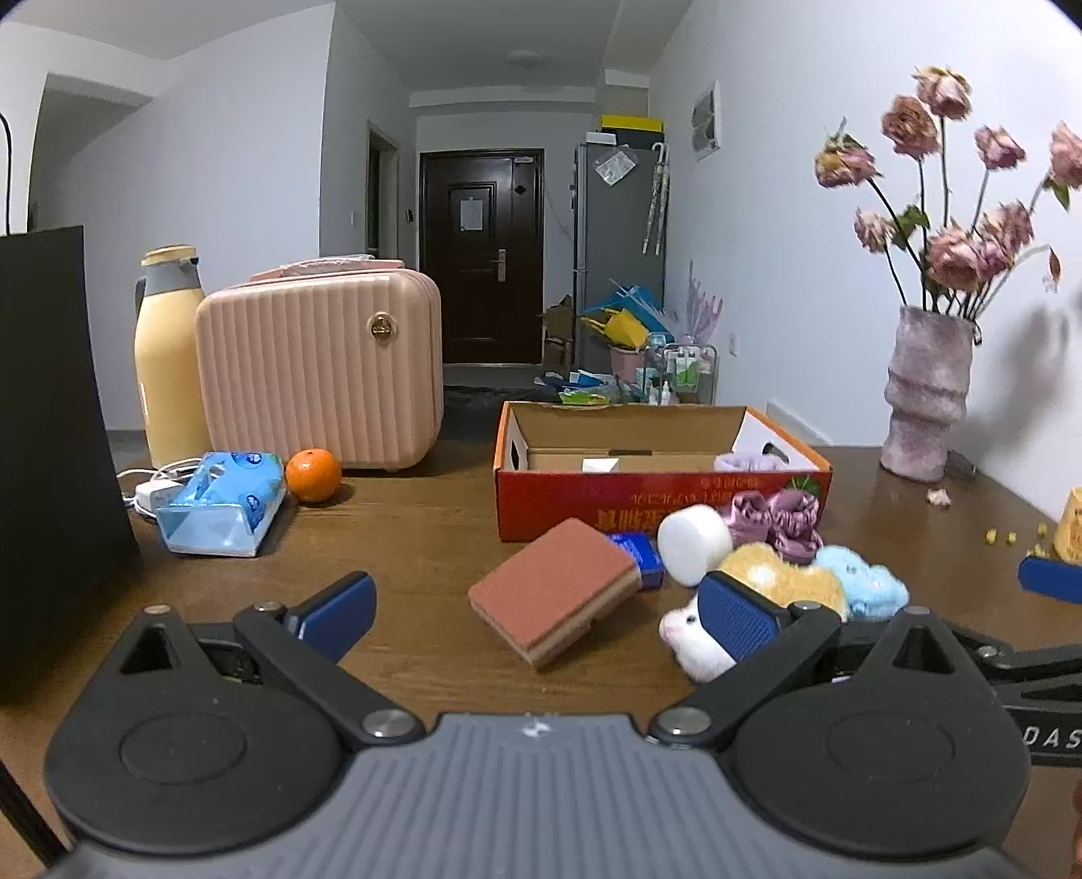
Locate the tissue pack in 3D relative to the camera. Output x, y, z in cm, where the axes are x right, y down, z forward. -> (-28.1, 4.7, 38.8)
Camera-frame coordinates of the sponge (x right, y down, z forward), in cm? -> (1.3, 9.4, 31.3)
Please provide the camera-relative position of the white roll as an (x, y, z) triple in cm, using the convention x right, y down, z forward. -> (11.9, 7.0, 37.3)
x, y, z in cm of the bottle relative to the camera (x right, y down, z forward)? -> (-48.8, -11.3, 53.4)
